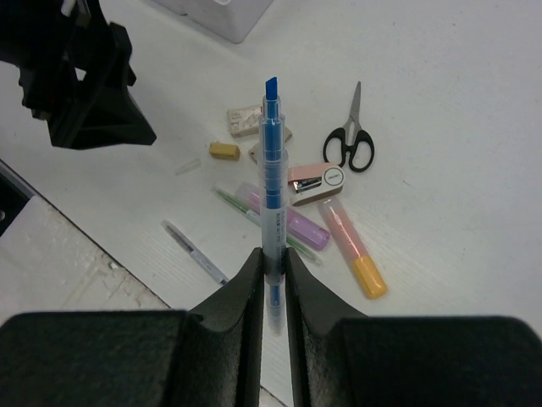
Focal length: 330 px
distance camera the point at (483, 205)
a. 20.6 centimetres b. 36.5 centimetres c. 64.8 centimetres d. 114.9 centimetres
b
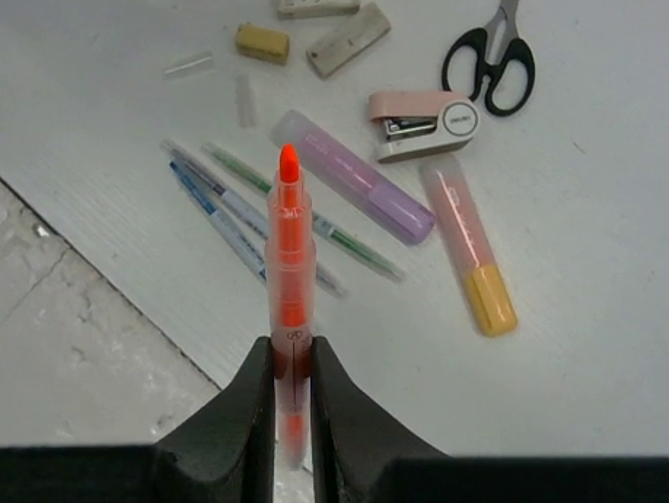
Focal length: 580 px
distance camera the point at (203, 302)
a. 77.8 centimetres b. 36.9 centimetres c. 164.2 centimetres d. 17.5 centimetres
b
